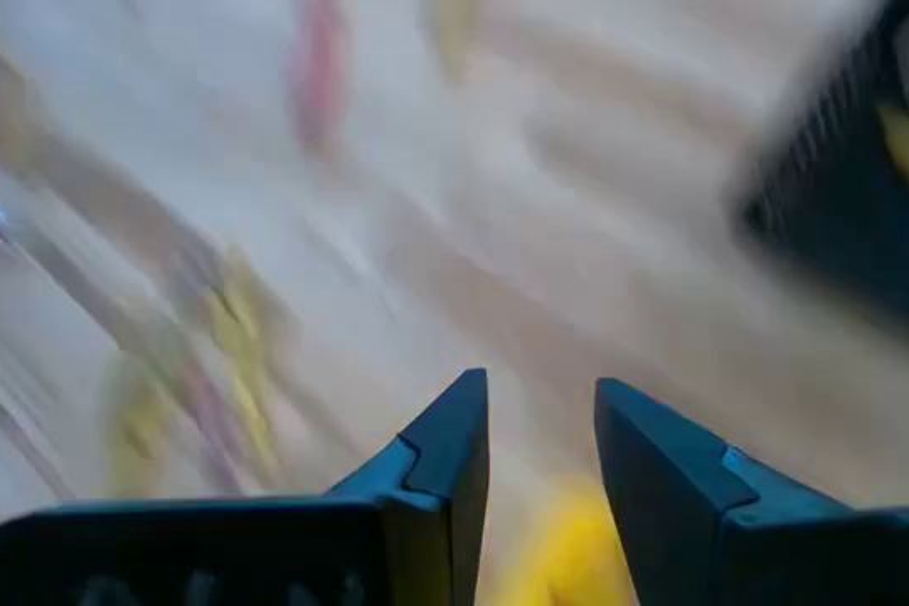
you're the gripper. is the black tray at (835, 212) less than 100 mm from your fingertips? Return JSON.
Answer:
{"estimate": false}
